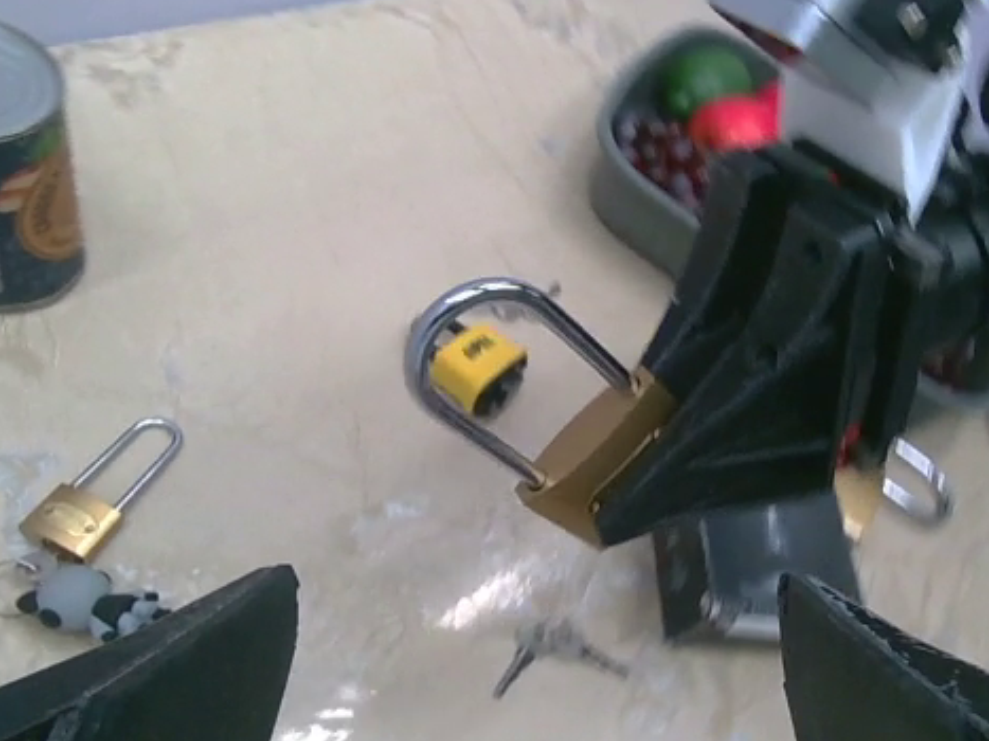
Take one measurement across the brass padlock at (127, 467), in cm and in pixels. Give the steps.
Physical size ≈ 8.2 cm
Endpoints: (46, 549), (173, 422)
Size in pixels = √((173 − 46)² + (549 − 422)²) = 180 px
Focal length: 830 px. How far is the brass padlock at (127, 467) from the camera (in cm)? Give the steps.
Distance from the camera = focal length × physical size / size in pixels = 830 × 8.2 / 180 = 37.8 cm
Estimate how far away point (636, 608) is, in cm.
45.1
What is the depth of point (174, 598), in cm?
36.2
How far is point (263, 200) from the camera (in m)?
0.490
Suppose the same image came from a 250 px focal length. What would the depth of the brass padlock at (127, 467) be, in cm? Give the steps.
Distance from the camera = focal length × physical size / size in pixels = 250 × 8.2 / 180 = 11.4 cm
